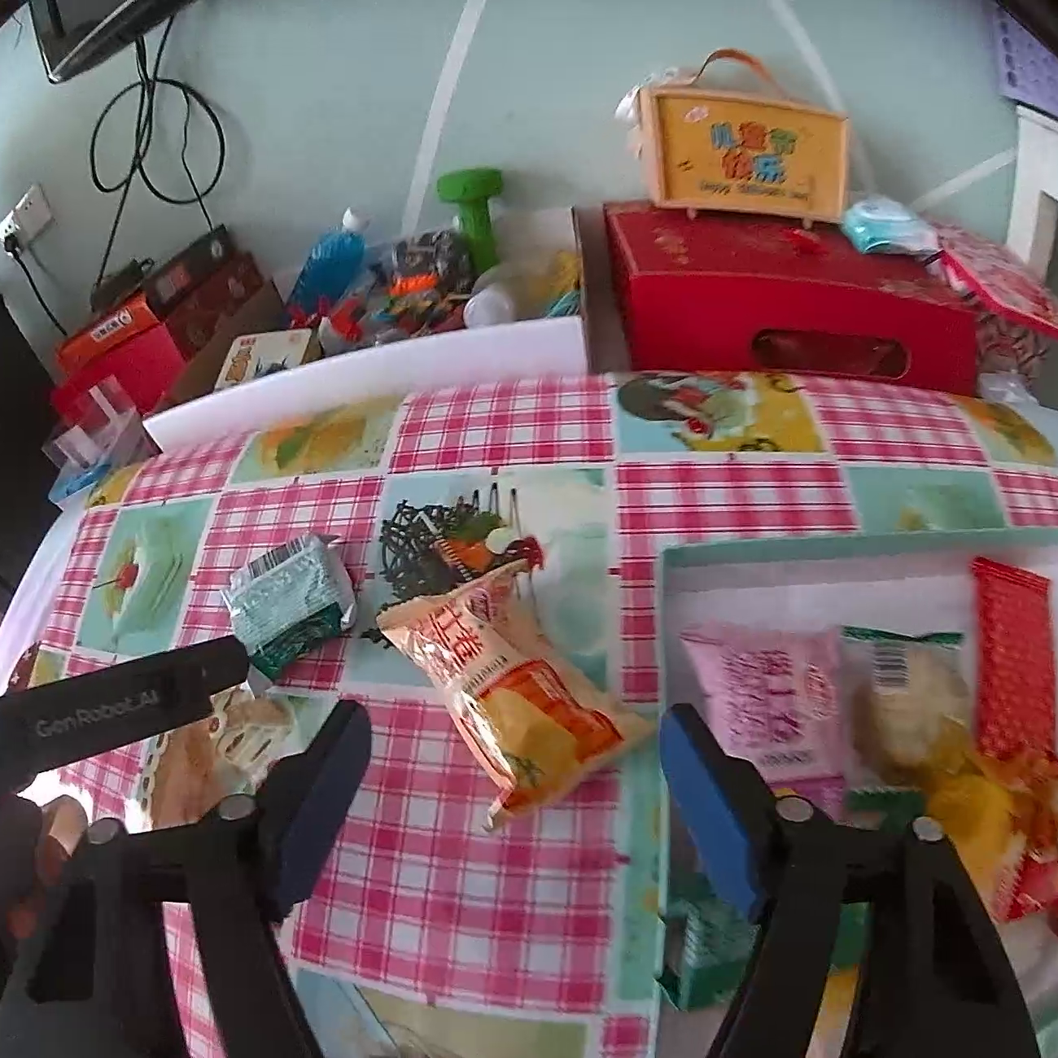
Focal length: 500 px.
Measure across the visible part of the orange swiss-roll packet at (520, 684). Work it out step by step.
Actual size ≈ 8.4 cm
Opposite edges: (466, 583), (575, 785)
Apparent size = √((575 − 466)² + (785 − 583)²) = 230 px
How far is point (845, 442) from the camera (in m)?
0.23
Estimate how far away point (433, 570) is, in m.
0.24
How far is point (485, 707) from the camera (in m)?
0.17
